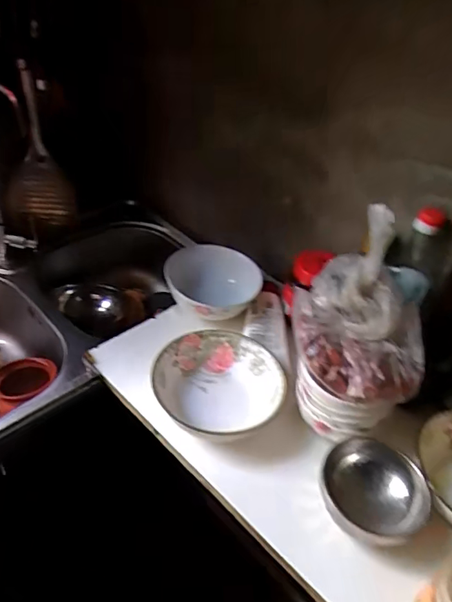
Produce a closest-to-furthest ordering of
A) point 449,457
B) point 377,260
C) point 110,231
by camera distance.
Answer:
1. point 377,260
2. point 449,457
3. point 110,231

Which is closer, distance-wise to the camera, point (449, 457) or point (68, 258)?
point (449, 457)

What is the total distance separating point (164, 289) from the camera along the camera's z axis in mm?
1046

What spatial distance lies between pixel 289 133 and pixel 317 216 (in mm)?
178

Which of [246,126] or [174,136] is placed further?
[174,136]

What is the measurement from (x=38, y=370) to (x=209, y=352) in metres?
0.299

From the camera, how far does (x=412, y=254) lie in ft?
2.187

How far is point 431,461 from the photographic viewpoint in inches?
24.39

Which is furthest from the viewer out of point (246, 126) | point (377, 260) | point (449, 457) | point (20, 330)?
point (20, 330)

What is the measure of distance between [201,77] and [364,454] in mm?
550

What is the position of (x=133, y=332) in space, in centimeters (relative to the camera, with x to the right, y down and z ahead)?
(-13.4, 4.6, 72.9)

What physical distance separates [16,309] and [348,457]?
0.617m

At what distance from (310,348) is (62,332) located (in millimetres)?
401

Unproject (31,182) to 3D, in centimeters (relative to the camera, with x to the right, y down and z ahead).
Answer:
(-34.7, -21.2, 88.9)

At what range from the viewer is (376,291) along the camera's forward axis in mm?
569

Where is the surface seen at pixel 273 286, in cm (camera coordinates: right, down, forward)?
(7.8, -2.5, 82.5)

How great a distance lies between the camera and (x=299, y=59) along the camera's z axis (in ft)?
2.473

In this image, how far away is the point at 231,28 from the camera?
1.981 feet

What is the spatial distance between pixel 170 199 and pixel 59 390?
606 mm

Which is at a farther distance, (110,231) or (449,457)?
(110,231)

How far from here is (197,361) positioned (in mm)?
687

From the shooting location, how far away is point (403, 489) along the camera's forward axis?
1.772ft

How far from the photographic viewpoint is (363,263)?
55.7 cm
